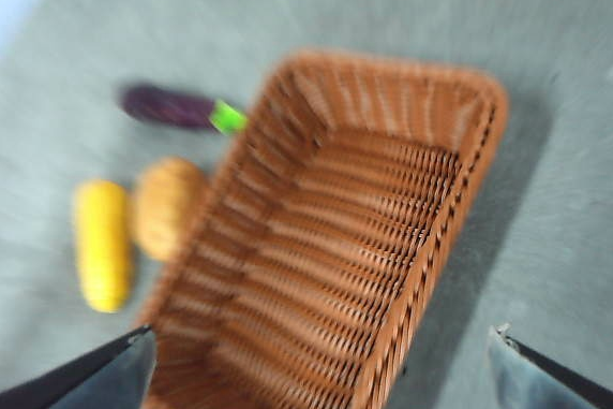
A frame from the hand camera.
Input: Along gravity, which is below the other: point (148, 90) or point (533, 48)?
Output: Point (533, 48).
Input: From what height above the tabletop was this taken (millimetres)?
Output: 331 mm.
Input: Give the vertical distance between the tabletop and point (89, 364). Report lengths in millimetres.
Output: 263 mm.
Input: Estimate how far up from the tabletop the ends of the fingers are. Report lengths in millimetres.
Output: 207 mm.
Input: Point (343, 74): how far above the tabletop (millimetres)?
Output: 56 mm.
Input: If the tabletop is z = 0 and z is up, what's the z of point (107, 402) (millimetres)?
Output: 258 mm.
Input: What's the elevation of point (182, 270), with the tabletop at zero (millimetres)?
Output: 56 mm.
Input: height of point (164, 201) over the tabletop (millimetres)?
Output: 49 mm.
